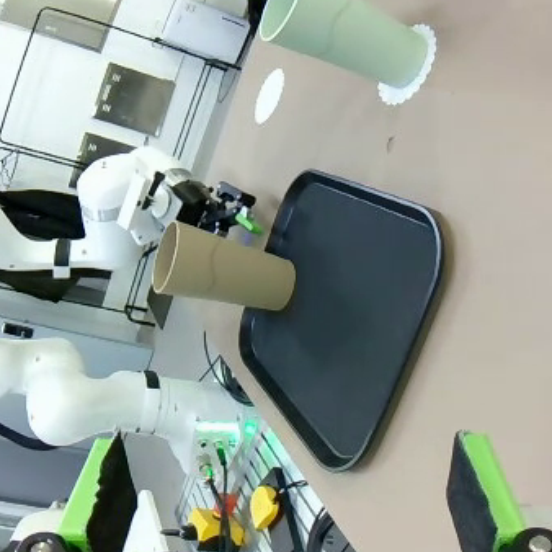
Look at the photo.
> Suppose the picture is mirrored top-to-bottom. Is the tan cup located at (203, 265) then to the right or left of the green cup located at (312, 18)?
Left.
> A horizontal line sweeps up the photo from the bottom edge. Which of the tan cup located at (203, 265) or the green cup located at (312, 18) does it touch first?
The tan cup.
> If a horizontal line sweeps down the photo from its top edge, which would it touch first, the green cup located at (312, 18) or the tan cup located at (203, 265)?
The green cup.
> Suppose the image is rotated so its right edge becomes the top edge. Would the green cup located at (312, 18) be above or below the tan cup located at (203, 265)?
Above.
